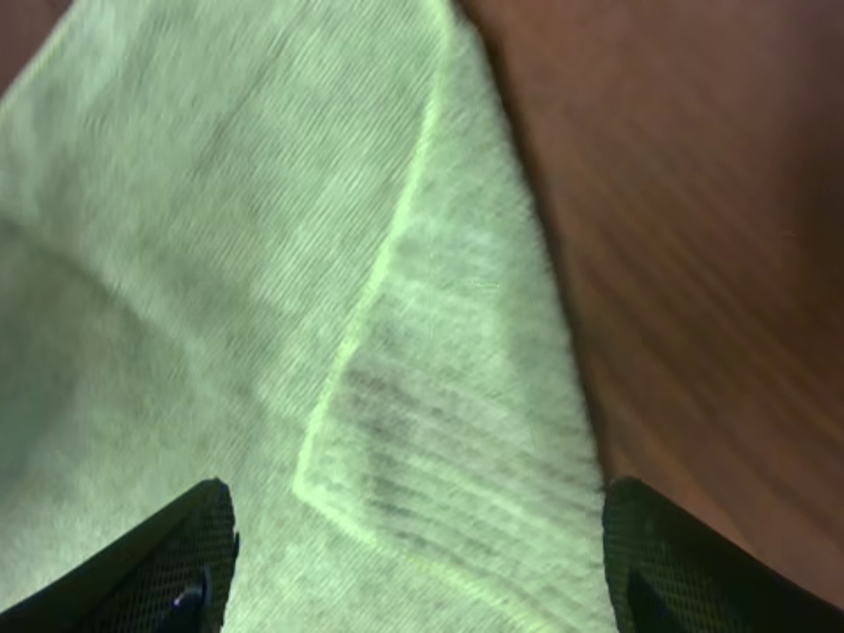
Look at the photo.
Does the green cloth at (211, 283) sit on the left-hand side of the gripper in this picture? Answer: yes
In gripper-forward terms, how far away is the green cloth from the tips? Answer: 4.6 in
